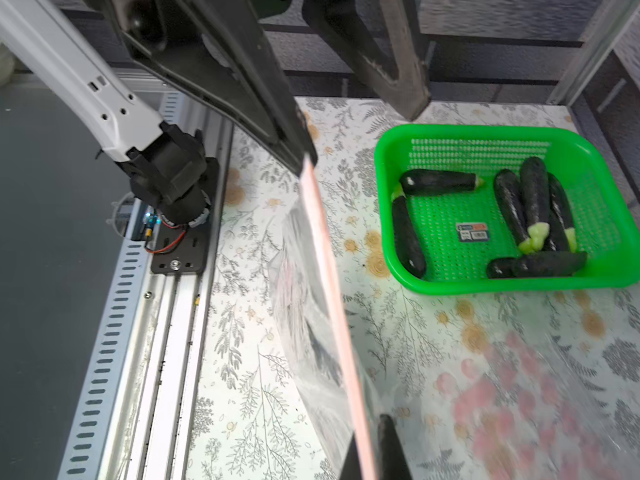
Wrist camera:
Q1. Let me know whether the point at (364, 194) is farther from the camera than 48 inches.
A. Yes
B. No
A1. B

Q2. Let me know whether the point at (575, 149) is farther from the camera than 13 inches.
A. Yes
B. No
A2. A

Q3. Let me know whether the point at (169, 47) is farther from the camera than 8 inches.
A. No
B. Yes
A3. A

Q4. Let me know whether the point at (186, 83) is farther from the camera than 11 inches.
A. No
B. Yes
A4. A

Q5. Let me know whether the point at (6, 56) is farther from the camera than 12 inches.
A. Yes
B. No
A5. A

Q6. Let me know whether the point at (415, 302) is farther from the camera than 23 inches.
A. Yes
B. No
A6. B

